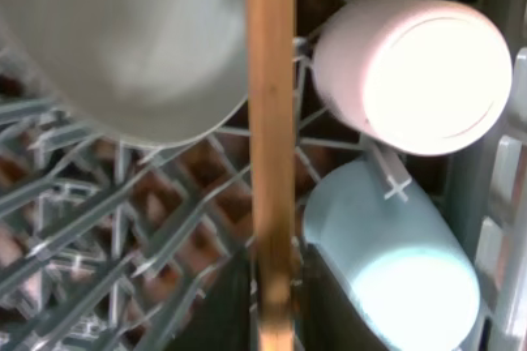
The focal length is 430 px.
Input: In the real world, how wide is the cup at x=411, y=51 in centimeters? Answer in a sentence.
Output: It measures about 5.5 centimeters.
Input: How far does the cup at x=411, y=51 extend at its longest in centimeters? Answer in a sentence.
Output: That's around 8.6 centimeters.
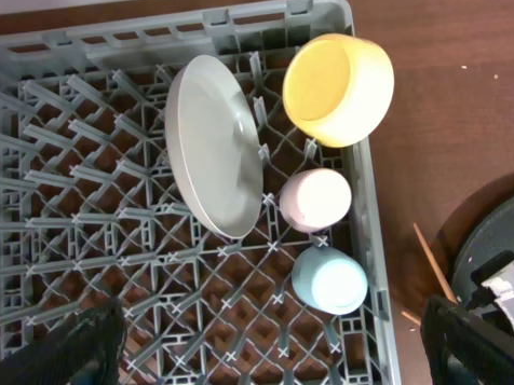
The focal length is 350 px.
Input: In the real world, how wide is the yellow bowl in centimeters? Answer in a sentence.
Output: It measures about 11.3 centimeters.
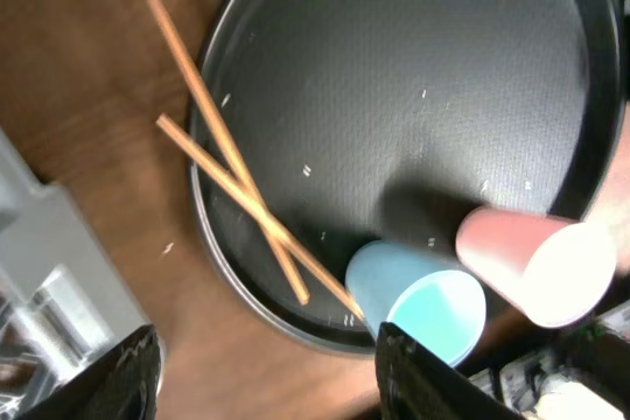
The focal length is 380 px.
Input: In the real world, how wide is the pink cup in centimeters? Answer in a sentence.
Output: It measures about 7.0 centimeters.
